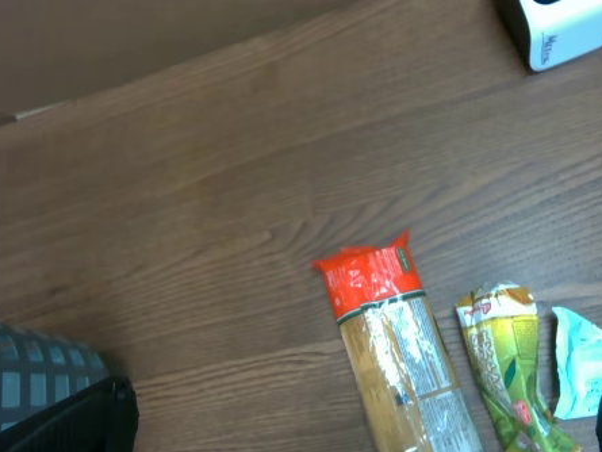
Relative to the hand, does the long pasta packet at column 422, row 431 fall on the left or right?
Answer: right
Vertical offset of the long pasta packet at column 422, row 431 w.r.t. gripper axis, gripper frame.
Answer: down: 20.3 cm
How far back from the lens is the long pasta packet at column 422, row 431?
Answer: around 33.5 cm
